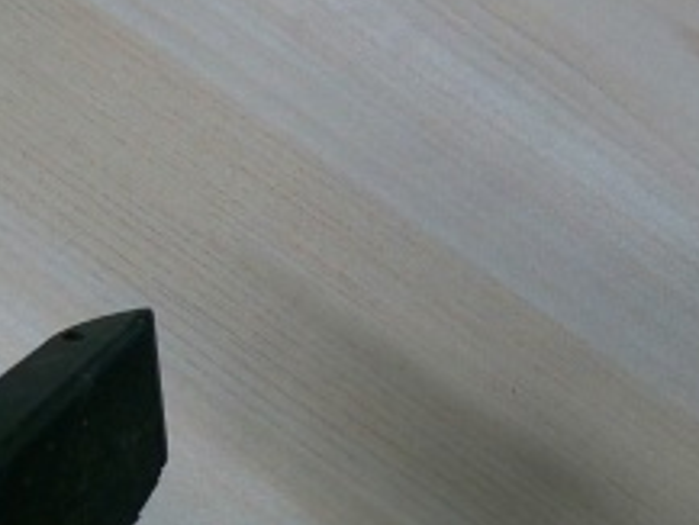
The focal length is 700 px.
Input: Find how much deeper the spot at [491, 188] is than the spot at [95, 471] in this image. Answer in centimetres.
Output: about 7.0 centimeters
Input: Pick the farther one: the spot at [323, 381] or the spot at [120, 407].
Output: the spot at [323, 381]
Input: Along the viewing direction, how far away is the spot at [262, 381] (centimetres)?
Output: about 14.5 centimeters
Input: Is distance camera to the spot at [333, 130] smaller than 6 centimeters? Write 1 for yes and 0 for no.
Output: 0
